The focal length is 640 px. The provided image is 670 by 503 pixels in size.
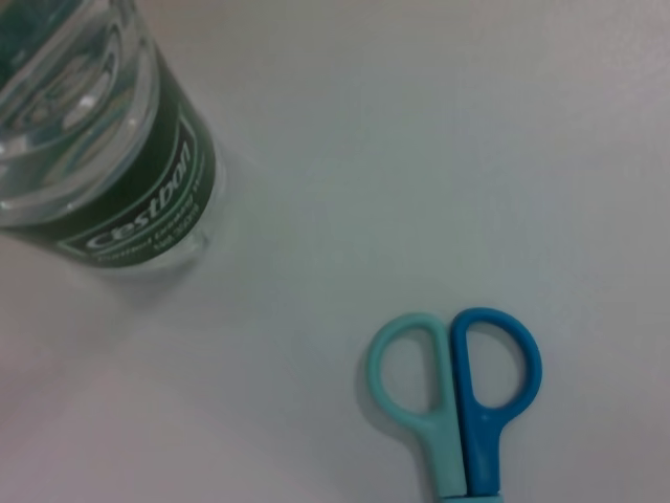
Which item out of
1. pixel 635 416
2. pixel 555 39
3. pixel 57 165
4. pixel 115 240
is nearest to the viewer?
pixel 57 165

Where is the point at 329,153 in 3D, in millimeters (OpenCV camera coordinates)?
(1, -35, 218)

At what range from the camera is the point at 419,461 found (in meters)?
0.198

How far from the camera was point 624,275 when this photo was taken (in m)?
0.205

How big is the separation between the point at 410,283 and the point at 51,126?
122 millimetres

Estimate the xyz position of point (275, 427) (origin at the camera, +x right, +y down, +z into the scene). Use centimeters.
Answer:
(-1.6, 5.5, 20.2)

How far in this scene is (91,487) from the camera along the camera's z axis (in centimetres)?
20.2

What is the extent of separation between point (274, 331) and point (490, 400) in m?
0.072

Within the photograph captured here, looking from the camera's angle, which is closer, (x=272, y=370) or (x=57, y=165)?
(x=57, y=165)

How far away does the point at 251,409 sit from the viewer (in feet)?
0.668

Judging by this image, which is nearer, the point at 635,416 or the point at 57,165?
the point at 57,165

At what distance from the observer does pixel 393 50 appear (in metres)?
0.224

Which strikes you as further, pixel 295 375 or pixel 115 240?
pixel 295 375

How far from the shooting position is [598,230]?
20.9 centimetres

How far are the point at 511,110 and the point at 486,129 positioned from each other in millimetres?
11

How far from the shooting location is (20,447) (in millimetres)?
205

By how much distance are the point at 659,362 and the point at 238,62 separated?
170mm

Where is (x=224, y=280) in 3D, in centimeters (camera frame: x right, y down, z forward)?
(-3.4, 0.9, 21.2)

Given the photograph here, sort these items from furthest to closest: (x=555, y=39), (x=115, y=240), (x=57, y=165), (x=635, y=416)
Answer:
1. (x=555, y=39)
2. (x=635, y=416)
3. (x=115, y=240)
4. (x=57, y=165)

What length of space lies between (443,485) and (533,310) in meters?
0.061

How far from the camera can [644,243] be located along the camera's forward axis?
8.15 inches

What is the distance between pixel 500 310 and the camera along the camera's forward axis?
0.674 feet

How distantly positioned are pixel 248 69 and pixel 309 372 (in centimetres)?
10.8
